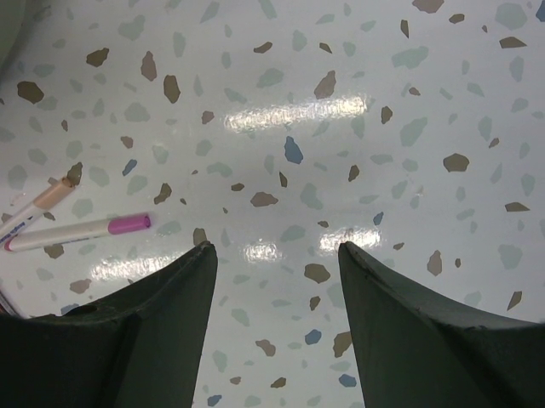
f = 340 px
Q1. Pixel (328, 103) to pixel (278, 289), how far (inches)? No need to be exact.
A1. 6 inches

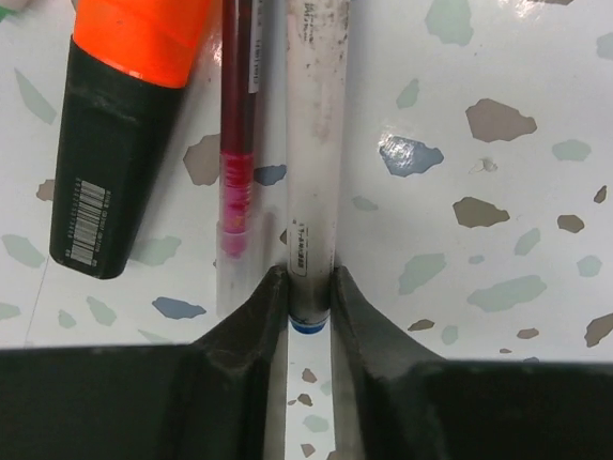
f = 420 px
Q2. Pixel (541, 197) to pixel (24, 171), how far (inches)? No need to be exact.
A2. 6 inches

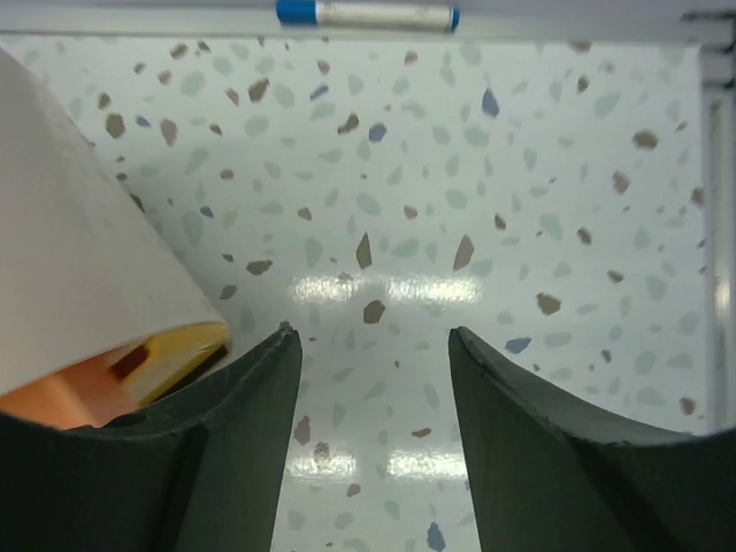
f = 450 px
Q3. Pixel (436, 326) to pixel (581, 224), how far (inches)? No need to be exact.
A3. 5 inches

